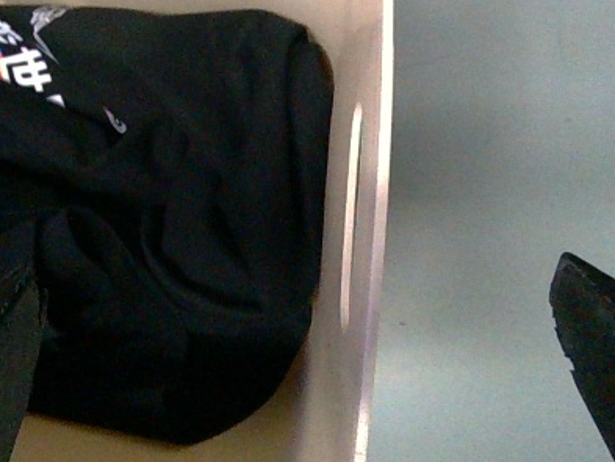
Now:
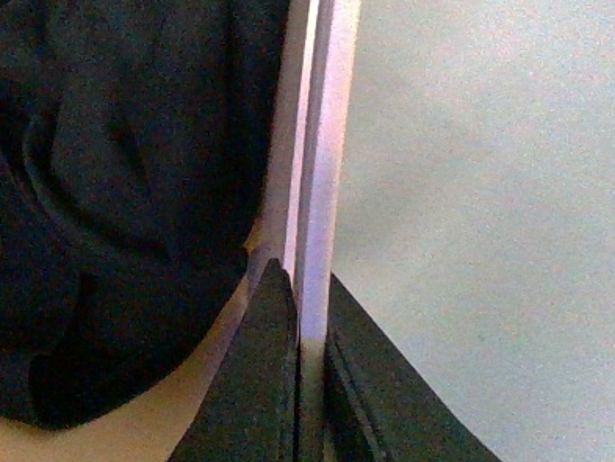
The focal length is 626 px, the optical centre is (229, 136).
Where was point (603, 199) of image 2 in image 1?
out of view
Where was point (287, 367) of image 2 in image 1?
on the gripper
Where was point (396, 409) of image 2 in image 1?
on the gripper
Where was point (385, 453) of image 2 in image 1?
on the gripper
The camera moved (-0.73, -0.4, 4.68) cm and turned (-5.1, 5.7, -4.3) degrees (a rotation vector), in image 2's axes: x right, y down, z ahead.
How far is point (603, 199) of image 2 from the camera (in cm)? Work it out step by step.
Match in image 1: out of view, so can't triangulate
Estimated depth: about 36.1 cm
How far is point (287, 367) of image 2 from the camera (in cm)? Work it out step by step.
Match in image 1: it moves with the camera, so can't triangulate
Estimated depth: about 7.5 cm
